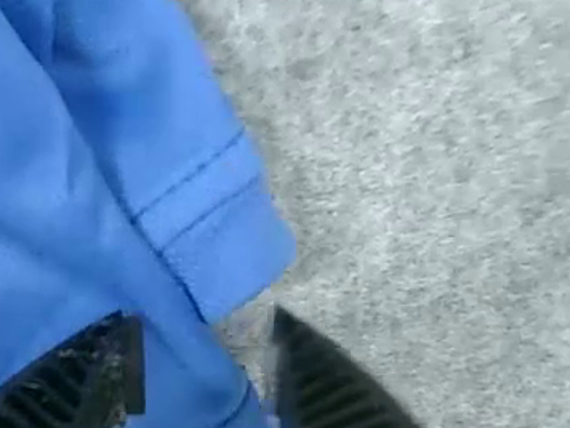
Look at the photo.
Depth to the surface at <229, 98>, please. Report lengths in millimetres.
145 millimetres or so.

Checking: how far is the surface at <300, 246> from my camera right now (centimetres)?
About 16.1 centimetres.

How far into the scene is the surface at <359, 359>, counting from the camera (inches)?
I'd estimate 6.9 inches.

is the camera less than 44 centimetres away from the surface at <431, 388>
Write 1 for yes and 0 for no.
1

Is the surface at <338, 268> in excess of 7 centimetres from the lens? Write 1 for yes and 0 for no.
1

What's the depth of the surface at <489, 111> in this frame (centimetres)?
Its depth is about 15.8 centimetres.

